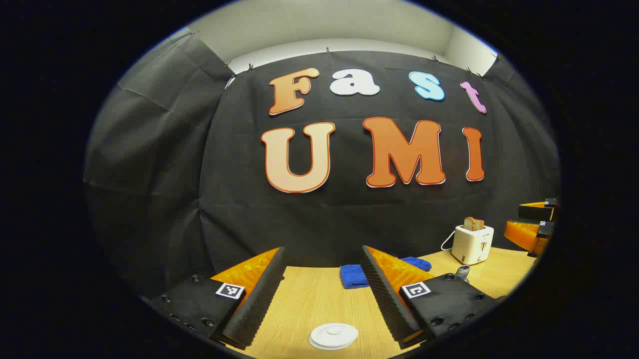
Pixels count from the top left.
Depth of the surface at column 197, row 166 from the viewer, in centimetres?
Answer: Estimated at 60.2 cm.
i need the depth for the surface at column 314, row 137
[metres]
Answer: The depth is 0.642 m.
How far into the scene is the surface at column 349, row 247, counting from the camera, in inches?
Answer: The depth is 24.5 in.
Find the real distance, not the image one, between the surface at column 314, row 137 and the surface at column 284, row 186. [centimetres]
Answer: I get 26.4 cm.
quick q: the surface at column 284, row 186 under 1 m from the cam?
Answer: Yes.
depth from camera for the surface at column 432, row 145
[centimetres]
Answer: 53.4 cm or so.
